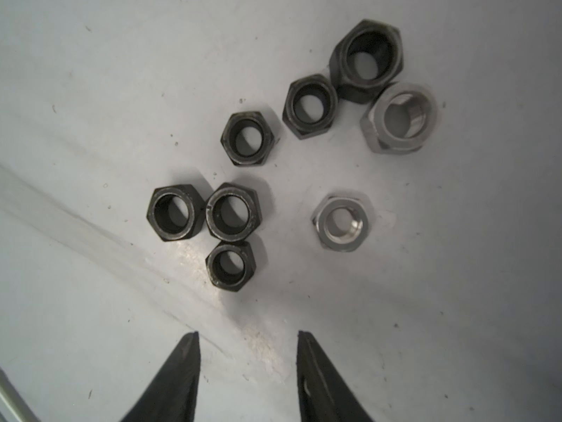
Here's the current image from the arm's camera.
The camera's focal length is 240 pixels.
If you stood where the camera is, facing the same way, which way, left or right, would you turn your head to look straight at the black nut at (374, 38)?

right

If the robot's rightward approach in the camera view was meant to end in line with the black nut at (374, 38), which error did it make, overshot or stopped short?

stopped short

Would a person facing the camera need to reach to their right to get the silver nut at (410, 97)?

no

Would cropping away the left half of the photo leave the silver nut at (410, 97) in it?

yes

